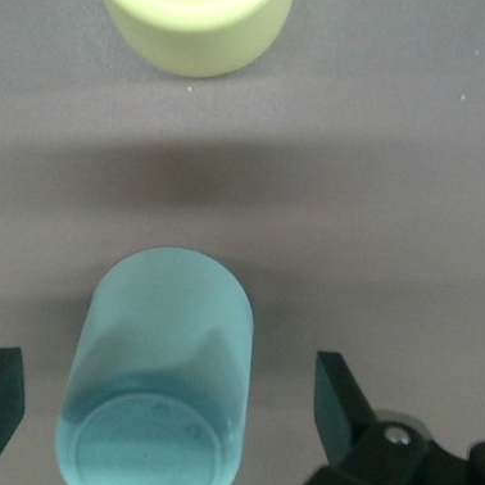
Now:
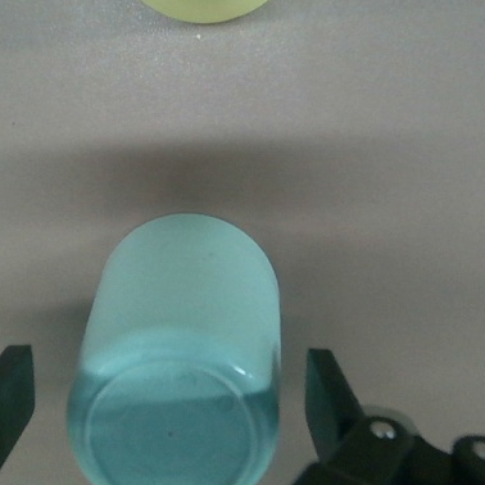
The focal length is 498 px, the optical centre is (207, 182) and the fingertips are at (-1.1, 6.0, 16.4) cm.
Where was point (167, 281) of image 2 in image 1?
[151, 318]
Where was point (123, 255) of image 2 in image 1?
[114, 285]
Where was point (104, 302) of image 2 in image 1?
[94, 328]
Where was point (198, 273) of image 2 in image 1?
[180, 311]
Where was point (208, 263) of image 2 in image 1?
[190, 302]
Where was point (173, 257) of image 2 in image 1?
[160, 293]
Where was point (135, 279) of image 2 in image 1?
[123, 312]
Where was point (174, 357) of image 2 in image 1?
[151, 390]
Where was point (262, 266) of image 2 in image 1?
[240, 305]
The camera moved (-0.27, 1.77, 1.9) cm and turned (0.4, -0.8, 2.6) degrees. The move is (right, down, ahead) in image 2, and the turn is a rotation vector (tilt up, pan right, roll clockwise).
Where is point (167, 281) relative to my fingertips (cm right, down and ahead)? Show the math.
Same point in image 1: (151, 318)
Lens distortion: small
Without the rotation = (151, 318) rotated by (-0.4, 0.8, -2.6) degrees = (164, 324)
Disparity in y = 324 - 281 = 43 px
Pixels from centre = 324 - 182 = 142 px
Depth = (focal length * move down - pixels from centre * move ahead) / disparity = (498 * 1.77 - 142 * 1.9) / 43 = (881.46 - 269.8) / 43 = 611.66 / 43 = 14.2 cm
Right of the camera = (x - centre x) * depth / focal length = (167 - 207) * 14.2 / 498 = -1.1 cm
Down from the camera = (y - centre y) * depth / focal length = (281 - 182) * 14.2 / 498 = 2.8 cm
Offset = (right, down, depth) - fingertips = (-1.1, 2.8, 14.2) - (-1.1, 6.0, 16.4) = (0.0, -3.2, -2.2) cm
Would closing now pinch that exact spot? no
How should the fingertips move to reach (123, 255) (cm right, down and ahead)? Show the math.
Same point in image 1: (114, 285)
Lens distortion: small
Without the rotation = (114, 285) rotated by (-0.4, 0.8, -2.6) degrees = (126, 292)
Disparity in y = 292 - 255 = 37 px
Pixels from centre = 292 - 182 = 110 px
Depth = (focal length * move down - pixels from centre * move ahead) / disparity = (498 * 1.77 - 110 * 1.9) / 37 = (881.46 - 209) / 37 = 672.46 / 37 = 18.2 cm
Right of the camera = (x - centre x) * depth / focal length = (123 - 207) * 18.2 / 498 = -3.1 cm
Down from the camera = (y - centre y) * depth / focal length = (255 - 182) * 18.2 / 498 = 2.7 cm
Offset = (right, down, depth) - fingertips = (-3.1, 2.7, 18.2) - (-1.1, 6.0, 16.4) = (-2.0, -3.3, 1.8) cm
Would closing now pinch that exact spot? no
